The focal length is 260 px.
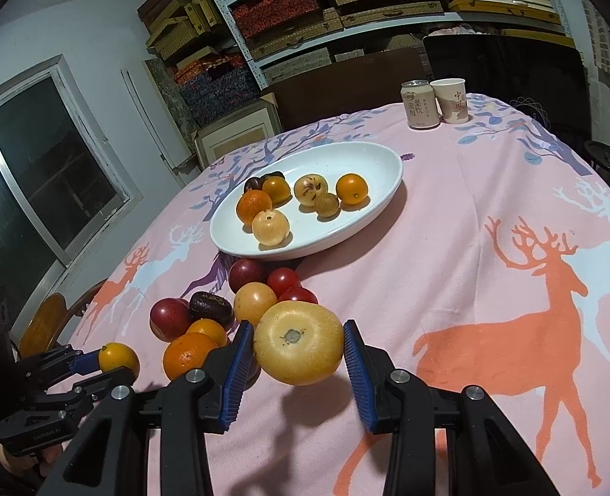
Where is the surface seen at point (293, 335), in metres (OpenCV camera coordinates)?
(-0.005, 0.038, 0.108)

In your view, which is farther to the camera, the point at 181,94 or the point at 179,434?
the point at 181,94

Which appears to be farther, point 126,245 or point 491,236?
point 126,245

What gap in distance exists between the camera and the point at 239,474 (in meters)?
0.117

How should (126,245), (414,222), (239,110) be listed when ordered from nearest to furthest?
1. (414,222)
2. (126,245)
3. (239,110)

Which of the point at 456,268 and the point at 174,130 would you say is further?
the point at 174,130

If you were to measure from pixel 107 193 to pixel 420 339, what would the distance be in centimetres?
164.6

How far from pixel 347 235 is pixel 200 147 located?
1.653m

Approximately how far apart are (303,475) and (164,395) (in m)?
0.109

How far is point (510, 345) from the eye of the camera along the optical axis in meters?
0.122

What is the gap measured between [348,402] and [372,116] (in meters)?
0.588

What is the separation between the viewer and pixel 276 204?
0.358 metres

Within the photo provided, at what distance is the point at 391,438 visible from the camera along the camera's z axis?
11.3 centimetres

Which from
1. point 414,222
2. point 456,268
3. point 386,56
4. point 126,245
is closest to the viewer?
point 456,268

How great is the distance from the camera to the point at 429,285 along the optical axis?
180mm

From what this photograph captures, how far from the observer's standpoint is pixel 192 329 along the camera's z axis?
19.9cm

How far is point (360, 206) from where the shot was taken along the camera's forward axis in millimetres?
284

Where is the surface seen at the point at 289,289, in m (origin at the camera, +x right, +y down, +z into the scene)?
(-0.012, 0.033, 0.207)

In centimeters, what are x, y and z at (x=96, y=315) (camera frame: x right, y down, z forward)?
(-37.1, 11.4, 34.0)

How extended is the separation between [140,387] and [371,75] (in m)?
1.447

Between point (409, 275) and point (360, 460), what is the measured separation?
0.466 ft

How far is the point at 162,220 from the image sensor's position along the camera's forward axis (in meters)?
0.533

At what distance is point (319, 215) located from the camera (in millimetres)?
287
